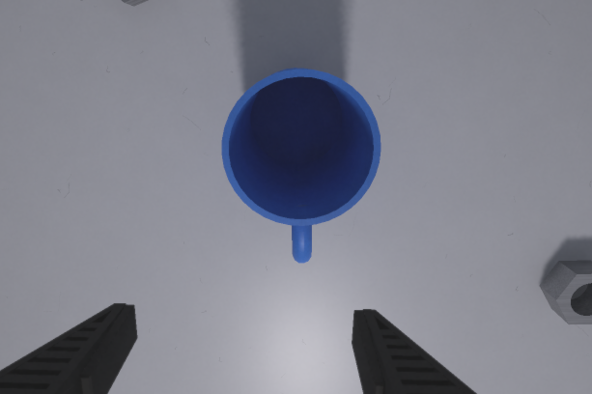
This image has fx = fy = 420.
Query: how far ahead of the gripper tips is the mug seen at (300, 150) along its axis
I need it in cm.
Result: about 17.9 cm
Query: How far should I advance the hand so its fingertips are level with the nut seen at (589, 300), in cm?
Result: about 17.2 cm
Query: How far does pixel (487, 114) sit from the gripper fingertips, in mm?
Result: about 234 mm
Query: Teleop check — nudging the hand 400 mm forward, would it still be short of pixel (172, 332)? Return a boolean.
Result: false
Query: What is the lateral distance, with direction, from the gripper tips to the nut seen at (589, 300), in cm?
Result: 22.7 cm right
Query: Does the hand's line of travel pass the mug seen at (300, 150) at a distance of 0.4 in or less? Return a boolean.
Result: false
